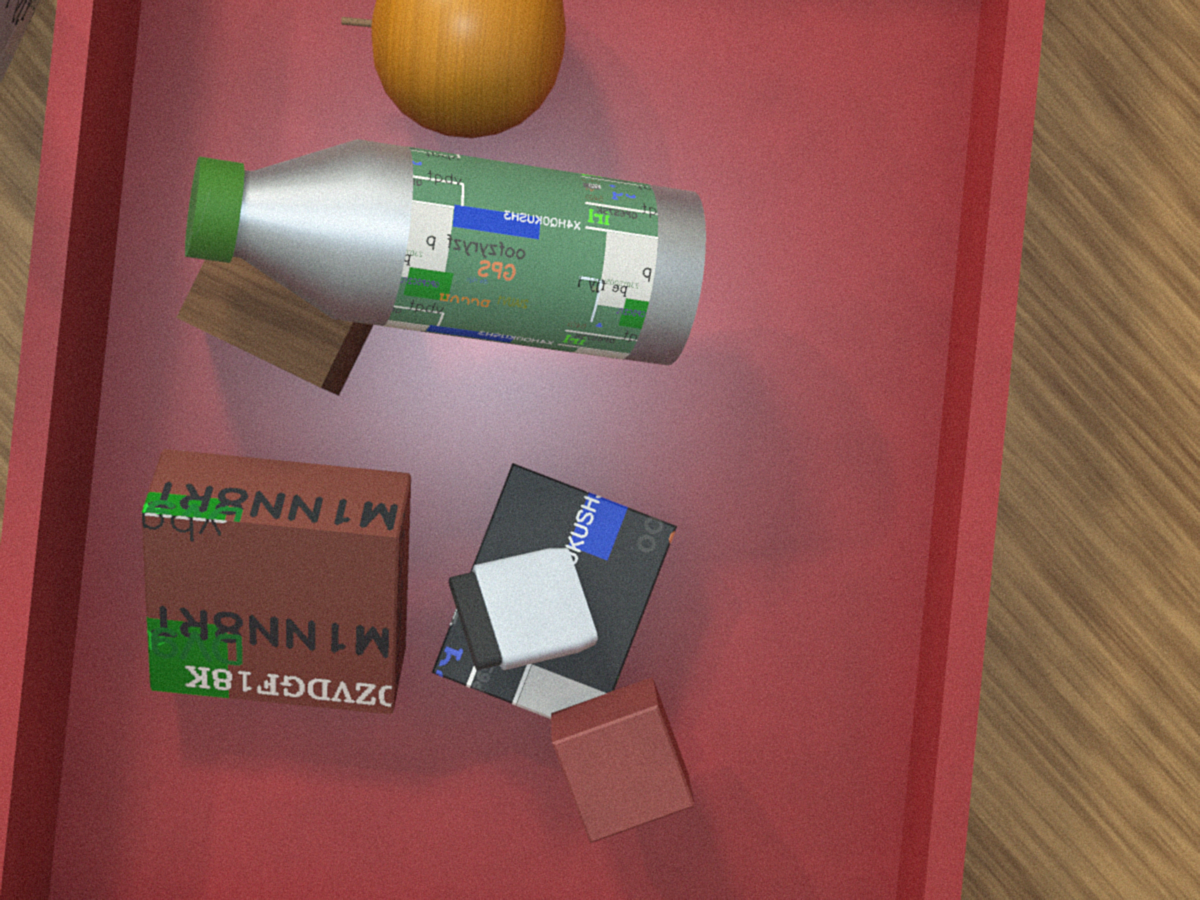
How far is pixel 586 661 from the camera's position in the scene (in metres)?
0.830

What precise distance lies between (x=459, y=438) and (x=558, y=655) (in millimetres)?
91

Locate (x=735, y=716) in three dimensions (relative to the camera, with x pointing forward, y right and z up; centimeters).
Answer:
(86.0, 4.5, -8.8)

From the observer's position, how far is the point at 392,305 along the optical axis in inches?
30.28

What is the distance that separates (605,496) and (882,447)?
3.66 inches

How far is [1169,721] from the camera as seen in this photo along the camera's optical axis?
2.826ft

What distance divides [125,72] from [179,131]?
27 millimetres

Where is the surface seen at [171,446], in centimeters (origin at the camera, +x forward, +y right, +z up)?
(86.4, -14.2, 0.1)

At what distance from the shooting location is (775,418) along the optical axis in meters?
0.862

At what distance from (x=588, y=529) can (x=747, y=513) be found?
2.39 inches

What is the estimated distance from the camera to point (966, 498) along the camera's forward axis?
0.789 meters

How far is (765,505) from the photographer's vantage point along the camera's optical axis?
2.826ft

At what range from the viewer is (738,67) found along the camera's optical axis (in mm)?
866

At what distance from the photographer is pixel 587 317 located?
77.8 cm

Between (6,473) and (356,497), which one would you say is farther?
(6,473)

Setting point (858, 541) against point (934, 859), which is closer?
point (934, 859)
